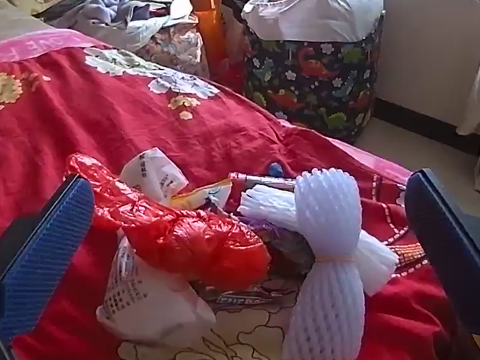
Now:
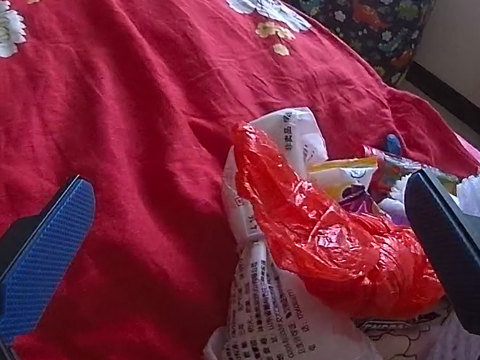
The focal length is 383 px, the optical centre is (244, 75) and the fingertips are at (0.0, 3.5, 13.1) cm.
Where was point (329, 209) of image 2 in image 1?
[139, 204]
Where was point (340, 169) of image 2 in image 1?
[203, 190]
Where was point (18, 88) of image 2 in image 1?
out of view
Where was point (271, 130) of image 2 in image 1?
[132, 167]
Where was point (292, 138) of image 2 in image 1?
[146, 169]
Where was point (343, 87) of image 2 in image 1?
[236, 134]
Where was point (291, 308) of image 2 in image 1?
[133, 270]
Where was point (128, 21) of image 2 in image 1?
[65, 114]
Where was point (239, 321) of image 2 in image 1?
[109, 285]
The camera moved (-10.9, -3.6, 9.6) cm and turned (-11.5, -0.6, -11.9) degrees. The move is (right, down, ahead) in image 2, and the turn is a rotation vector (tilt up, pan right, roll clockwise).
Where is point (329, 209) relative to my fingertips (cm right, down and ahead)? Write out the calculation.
In image 1: (139, 204)
Lens distortion: too large to triangulate
Estimated depth ≈ 12.9 cm
Right of the camera ≈ 3.1 cm
Down from the camera ≈ 4.8 cm
Offset = (right, down, depth) − fingertips = (3.1, 4.8, 12.9) − (0.0, 3.5, 13.1) = (3.1, 1.3, -0.2) cm
Would closing now pinch that exact spot? maybe
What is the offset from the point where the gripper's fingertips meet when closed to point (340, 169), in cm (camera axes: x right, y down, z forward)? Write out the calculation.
In image 1: (203, 190)
Lens distortion: small
Without the rotation = (203, 190) rotated by (11.5, 0.6, 11.9) degrees = (194, 100)
Disparity in x = 194 − 340 = -146 px
Pixels from centre = 194 − 244 = -50 px
Depth = (focal length × move right − pixels from centre × move ahead) / disparity = (383 × (-10.9) − (-50) × 9.6) / (-146) = (-4174.7 − (-480)) / (-146) = -3694.7 / (-146) = 25.3 cm
Right of the camera ≈ 6.7 cm
Down from the camera ≈ 6.4 cm
Offset = (right, down, depth) − fingertips = (6.7, 6.4, 25.3) − (0.0, 3.5, 13.1) = (6.7, 2.9, 12.2) cm
Would closing now pinch that exact spot? no
